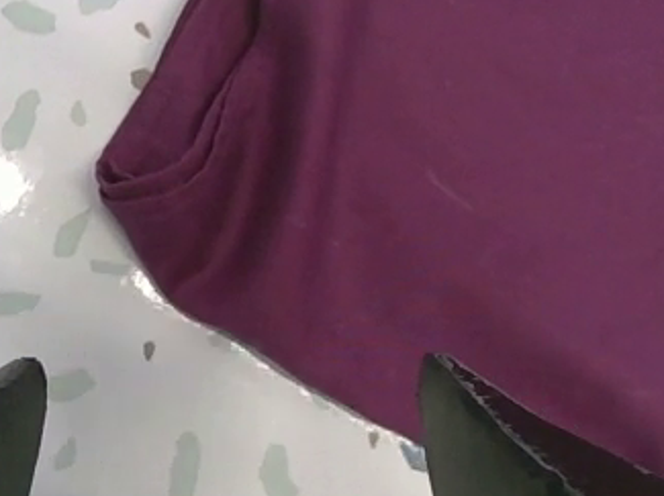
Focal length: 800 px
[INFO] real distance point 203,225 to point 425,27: 9.5 centimeters
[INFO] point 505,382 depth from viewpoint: 24.9 centimeters
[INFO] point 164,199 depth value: 21.3 centimeters
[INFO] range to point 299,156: 22.3 centimeters
